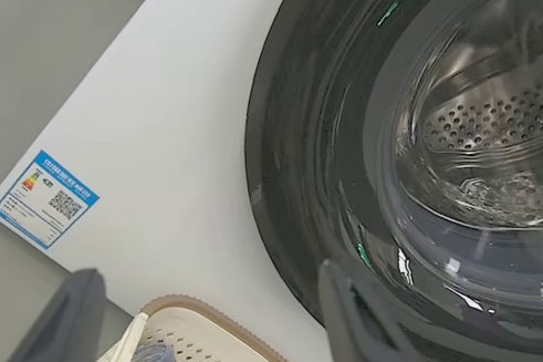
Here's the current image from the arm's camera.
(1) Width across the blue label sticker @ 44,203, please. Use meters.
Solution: Close to 0.062 meters.
